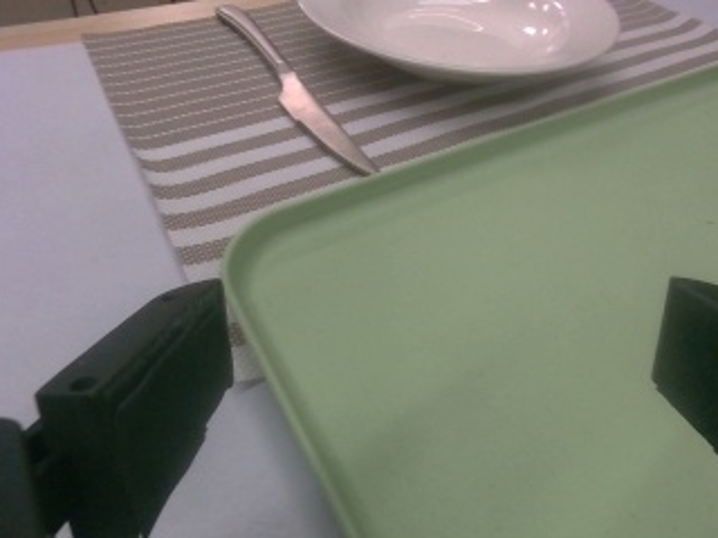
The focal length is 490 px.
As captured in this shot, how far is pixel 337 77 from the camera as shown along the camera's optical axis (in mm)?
311

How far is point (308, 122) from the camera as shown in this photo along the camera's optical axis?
0.895ft

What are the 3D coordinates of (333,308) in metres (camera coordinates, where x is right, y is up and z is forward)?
(-0.009, -0.015, 0.184)

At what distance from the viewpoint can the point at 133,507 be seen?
0.063 m

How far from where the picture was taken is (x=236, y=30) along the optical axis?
34.9 centimetres

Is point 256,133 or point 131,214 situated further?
point 256,133

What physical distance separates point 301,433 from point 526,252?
0.404 ft

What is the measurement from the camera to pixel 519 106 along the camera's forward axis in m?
0.293

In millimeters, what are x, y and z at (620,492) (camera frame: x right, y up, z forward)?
(79, -68, 141)

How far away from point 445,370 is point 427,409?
1.6cm

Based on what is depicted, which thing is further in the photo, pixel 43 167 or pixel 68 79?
pixel 68 79

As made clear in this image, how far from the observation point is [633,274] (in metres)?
0.200

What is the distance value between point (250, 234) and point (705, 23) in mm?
453

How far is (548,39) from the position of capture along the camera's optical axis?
1.067 ft

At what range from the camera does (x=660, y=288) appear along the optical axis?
19.6 cm

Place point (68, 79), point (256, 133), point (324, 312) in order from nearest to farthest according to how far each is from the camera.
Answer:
point (324, 312) → point (256, 133) → point (68, 79)

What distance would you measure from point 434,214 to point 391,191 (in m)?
0.022
